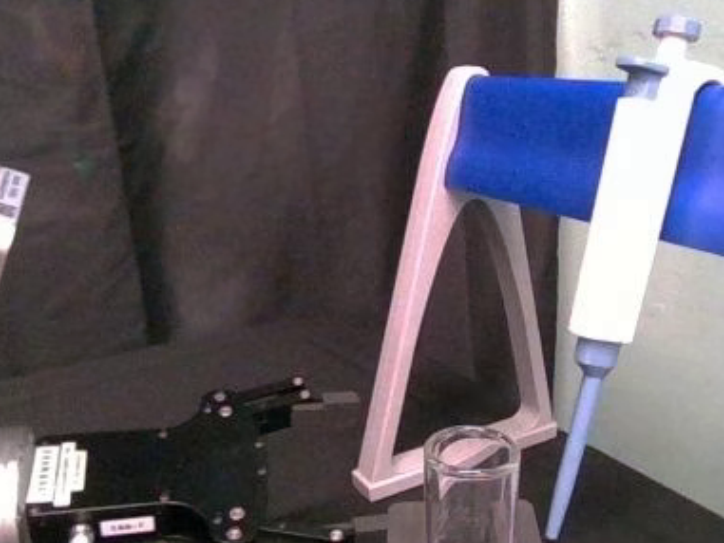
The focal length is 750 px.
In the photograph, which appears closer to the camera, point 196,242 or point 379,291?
point 196,242

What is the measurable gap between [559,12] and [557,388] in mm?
464

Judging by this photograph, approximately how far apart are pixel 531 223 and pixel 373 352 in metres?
0.277

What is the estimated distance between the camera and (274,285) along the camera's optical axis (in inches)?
31.88

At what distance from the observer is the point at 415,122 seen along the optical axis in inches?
32.24

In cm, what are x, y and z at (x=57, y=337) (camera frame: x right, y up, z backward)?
(-28.4, -6.2, -71.6)

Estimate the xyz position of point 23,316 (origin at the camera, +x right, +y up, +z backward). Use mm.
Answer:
(-307, -41, -696)

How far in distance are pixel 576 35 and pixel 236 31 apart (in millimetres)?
391

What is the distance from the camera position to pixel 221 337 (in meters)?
0.777

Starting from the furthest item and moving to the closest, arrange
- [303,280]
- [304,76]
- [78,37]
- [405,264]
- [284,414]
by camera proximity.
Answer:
[303,280] → [304,76] → [78,37] → [405,264] → [284,414]

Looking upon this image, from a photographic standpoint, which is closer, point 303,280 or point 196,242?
point 196,242

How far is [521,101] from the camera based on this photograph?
1.337 ft

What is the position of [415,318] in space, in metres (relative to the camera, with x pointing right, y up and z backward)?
(0.035, -0.030, -0.482)

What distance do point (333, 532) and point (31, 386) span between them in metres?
0.460

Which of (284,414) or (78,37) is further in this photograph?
(78,37)

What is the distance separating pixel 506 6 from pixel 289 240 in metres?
0.340

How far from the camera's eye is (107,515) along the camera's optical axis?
307 millimetres

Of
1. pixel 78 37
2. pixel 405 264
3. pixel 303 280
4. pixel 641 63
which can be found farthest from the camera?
pixel 303 280

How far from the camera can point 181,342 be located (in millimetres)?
765

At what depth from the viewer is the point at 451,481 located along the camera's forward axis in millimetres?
132

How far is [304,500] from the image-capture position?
505 mm

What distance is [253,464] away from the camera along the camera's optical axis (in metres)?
0.336

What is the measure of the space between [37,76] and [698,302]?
681 millimetres
